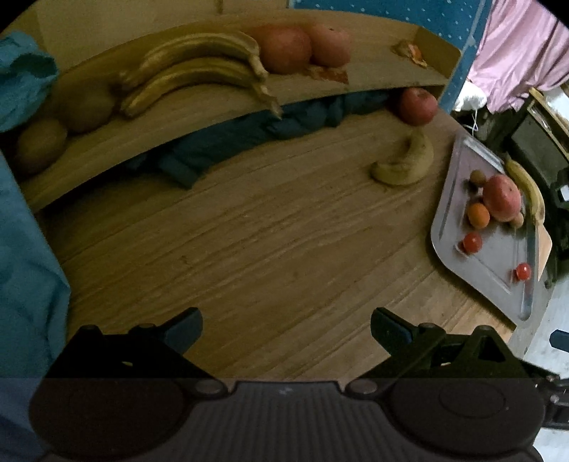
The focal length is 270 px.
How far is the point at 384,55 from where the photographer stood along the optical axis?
13.39 inches

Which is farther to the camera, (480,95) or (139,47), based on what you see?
(480,95)

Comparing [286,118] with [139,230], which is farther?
[286,118]

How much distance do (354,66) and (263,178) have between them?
217mm

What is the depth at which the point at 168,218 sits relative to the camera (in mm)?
239

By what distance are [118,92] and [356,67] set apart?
301 millimetres

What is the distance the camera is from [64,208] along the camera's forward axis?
22.7 centimetres

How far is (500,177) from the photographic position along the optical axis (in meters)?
0.264

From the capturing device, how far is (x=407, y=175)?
27.3 centimetres

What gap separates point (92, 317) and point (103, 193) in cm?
14.0

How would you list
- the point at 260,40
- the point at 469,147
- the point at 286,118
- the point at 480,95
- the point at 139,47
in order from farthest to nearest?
the point at 480,95 > the point at 469,147 > the point at 286,118 > the point at 260,40 > the point at 139,47

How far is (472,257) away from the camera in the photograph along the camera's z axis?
0.260 metres

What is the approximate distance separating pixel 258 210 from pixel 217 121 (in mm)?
97

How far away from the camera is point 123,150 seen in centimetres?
19.3

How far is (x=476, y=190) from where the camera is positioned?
314 millimetres

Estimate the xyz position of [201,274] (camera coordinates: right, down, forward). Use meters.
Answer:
(-0.074, 0.025, 0.219)

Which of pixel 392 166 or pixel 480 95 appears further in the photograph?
pixel 480 95

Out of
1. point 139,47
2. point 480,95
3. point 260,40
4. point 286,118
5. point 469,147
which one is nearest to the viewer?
point 139,47

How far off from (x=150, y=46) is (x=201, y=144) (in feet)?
0.398

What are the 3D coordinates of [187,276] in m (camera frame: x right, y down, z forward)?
(-0.086, 0.026, 0.217)

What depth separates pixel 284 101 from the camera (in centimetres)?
24.8

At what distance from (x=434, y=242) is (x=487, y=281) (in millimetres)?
98

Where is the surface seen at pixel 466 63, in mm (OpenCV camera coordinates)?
(423, -430, 396)
